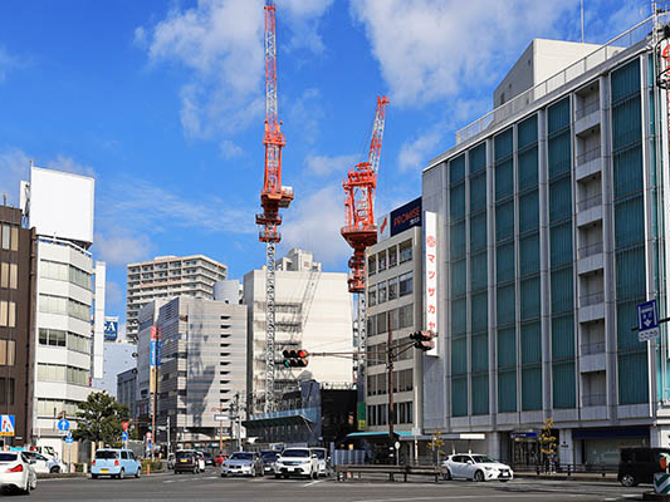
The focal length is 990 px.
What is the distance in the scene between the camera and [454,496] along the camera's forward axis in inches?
1332

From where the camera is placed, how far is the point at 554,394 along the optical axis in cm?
7568

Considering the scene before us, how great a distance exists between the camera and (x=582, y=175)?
7354 centimetres

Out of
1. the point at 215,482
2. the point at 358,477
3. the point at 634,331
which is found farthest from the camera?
the point at 634,331

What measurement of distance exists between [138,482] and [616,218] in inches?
1530

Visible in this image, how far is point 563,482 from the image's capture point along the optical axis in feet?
173

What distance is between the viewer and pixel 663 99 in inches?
2604

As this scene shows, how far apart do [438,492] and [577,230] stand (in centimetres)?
4153

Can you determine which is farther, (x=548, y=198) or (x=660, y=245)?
(x=548, y=198)

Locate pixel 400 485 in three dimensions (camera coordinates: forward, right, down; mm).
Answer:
(45456, 3013, 10805)

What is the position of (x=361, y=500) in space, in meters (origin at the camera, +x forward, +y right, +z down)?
(29.42, 0.79, 7.44)

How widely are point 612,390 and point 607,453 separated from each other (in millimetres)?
4903

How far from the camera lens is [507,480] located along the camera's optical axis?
55208 mm

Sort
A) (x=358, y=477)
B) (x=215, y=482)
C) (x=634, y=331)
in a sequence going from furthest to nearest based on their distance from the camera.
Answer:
(x=634, y=331), (x=358, y=477), (x=215, y=482)

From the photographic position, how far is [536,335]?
78617 millimetres

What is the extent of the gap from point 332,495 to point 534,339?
158ft

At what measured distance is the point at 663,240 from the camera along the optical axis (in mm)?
65403

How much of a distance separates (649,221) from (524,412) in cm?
2057

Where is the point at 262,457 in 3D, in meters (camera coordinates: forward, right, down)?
(67.52, -4.99, 14.15)

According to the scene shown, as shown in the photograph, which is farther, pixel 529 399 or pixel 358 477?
pixel 529 399

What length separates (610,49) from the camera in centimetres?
7703

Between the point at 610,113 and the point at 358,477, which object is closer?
the point at 358,477

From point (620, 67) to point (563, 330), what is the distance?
20069 mm
